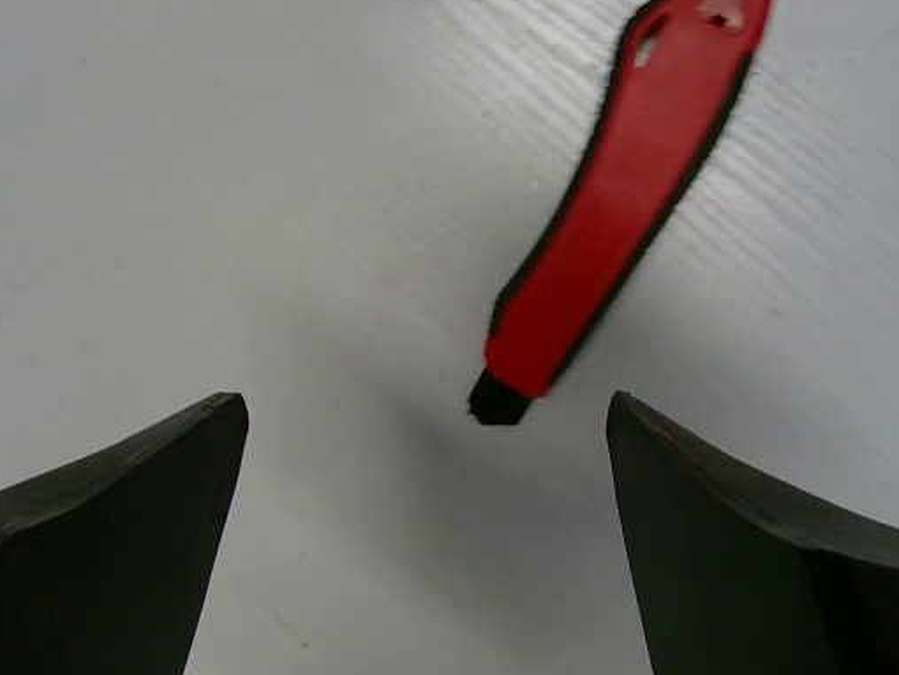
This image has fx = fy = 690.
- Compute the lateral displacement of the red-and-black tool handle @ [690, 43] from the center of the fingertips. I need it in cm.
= right 7.3
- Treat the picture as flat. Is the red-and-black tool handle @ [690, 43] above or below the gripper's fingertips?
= above
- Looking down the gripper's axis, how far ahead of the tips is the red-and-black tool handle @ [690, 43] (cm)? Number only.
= 10.7
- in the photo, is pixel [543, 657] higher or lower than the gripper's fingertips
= lower
